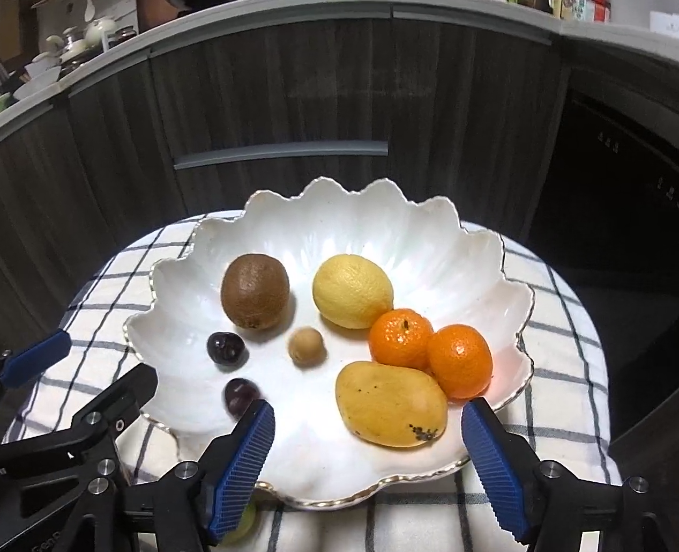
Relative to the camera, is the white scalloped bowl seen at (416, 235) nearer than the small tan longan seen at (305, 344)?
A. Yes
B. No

B. No

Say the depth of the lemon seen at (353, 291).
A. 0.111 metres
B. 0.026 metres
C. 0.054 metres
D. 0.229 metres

D. 0.229 metres

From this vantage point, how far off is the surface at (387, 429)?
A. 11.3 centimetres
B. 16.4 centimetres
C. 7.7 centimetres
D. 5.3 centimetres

B. 16.4 centimetres

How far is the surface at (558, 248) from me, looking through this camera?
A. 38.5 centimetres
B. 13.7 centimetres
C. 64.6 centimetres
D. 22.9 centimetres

C. 64.6 centimetres

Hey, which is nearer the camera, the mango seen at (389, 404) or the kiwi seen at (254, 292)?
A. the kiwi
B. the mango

B. the mango

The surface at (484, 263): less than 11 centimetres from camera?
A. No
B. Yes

A. No

